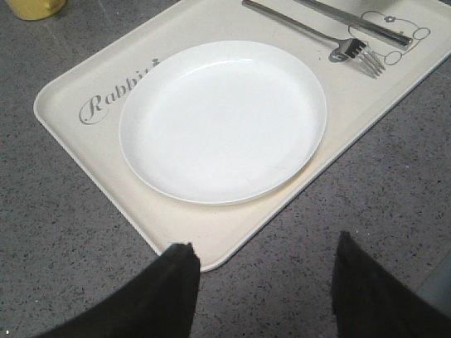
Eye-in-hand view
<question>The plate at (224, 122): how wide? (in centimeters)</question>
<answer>18.2 centimeters</answer>
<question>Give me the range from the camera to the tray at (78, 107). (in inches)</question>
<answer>16.0 inches</answer>
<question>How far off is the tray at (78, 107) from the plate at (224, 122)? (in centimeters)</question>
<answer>15.2 centimeters</answer>
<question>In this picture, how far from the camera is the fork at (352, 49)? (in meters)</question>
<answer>0.409 meters</answer>
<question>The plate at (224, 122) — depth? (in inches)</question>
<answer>14.8 inches</answer>
